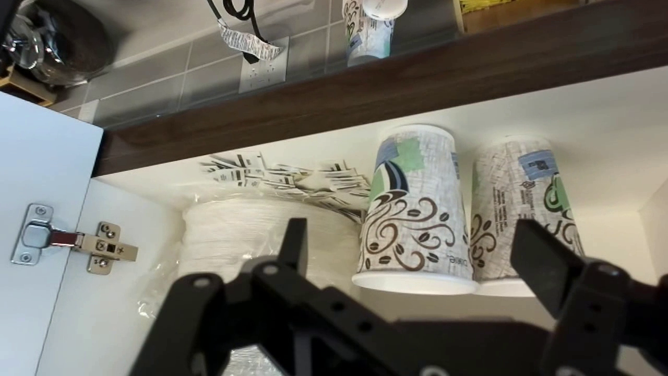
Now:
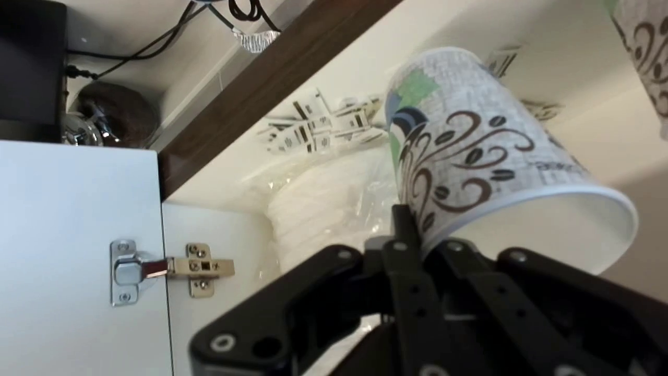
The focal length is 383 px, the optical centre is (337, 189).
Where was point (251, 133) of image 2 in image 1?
[195, 161]
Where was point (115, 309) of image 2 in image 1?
[12, 266]
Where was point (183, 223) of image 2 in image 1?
[104, 201]
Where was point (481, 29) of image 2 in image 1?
hidden
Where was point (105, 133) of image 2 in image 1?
[49, 49]
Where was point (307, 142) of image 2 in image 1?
[239, 180]
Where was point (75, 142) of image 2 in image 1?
[12, 47]
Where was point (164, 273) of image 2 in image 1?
[70, 246]
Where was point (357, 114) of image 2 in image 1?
[286, 177]
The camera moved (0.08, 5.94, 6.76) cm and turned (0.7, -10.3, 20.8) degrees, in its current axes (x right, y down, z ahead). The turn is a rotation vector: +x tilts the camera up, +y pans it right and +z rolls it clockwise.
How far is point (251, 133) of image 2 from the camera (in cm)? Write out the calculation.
Same point in image 1: (195, 161)
Lens distortion: small
Without the rotation = (195, 161) rotated by (-0.7, 10.3, -20.8) degrees = (268, 205)
Shift in y = 205 - 133 = 72 px
Pixels from centre = 205 - 189 = 16 px
Depth = (focal length * move down - pixels from centre * move ahead) / shift = (383 * 5.94 - 16 * 6.76) / 72 = (2275.02 - 108.16) / 72 = 2166.86 / 72 = 30.1 cm
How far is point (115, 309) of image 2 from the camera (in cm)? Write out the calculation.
Same point in image 1: (12, 266)
Lens distortion: small
Without the rotation = (12, 266) rotated by (-0.7, 10.3, -20.8) degrees = (155, 349)
Shift in x = 155 - 115 = 40 px
Pixels from centre = 155 - 337 = -182 px
Depth = (focal length * move right - pixels from centre * move ahead) / shift = (383 * 0.08 - (-182) * 6.76) / 40 = (30.64 - (-1230.32)) / 40 = 1260.96 / 40 = 31.5 cm
